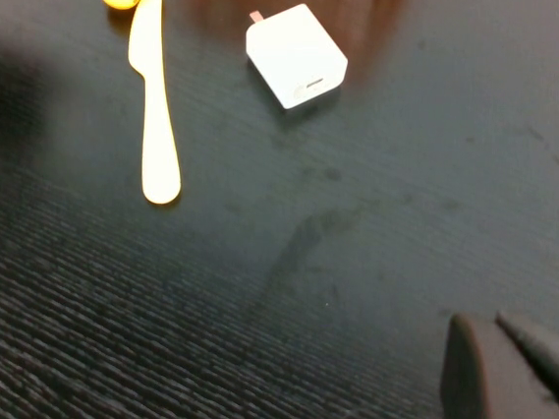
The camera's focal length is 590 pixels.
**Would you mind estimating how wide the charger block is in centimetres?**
4.9 centimetres

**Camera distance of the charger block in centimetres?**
37.8 centimetres

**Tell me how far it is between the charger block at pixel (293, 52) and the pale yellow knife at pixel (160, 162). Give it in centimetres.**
10.9 centimetres

